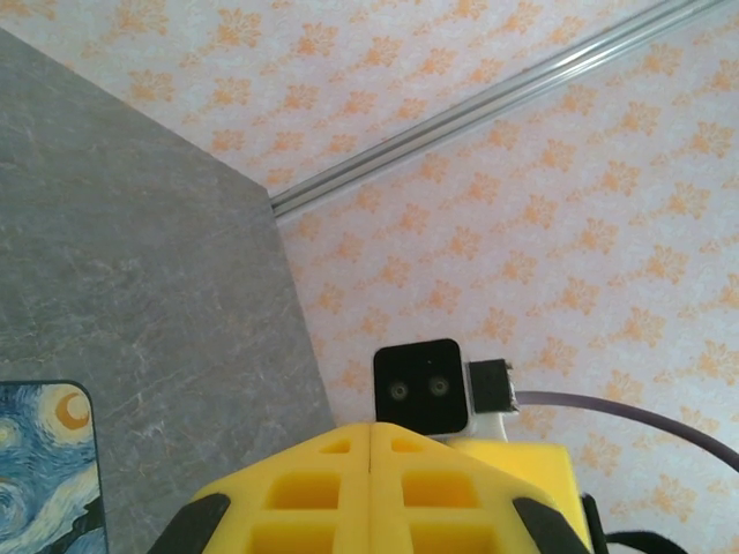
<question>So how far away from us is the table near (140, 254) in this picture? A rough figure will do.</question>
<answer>Roughly 0.45 metres.</answer>
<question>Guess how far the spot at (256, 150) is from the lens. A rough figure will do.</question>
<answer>Roughly 0.70 metres.</answer>
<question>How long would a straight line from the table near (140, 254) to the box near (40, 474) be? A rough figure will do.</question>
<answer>Roughly 0.27 metres.</answer>
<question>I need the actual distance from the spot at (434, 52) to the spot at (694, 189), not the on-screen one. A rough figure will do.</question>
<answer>Roughly 0.41 metres.</answer>
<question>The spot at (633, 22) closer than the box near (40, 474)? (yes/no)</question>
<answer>No.</answer>
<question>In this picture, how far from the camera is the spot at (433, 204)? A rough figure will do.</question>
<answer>Roughly 0.76 metres.</answer>
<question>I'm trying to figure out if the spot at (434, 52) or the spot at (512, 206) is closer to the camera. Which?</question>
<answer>The spot at (434, 52).</answer>
